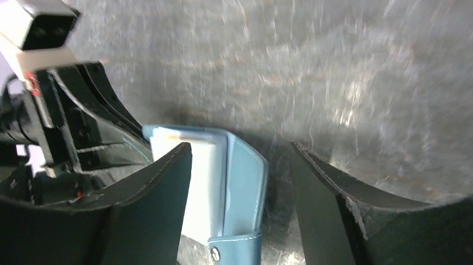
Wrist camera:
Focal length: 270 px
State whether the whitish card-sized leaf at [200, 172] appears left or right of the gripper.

Left

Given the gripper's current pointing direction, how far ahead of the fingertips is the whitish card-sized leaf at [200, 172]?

19 mm

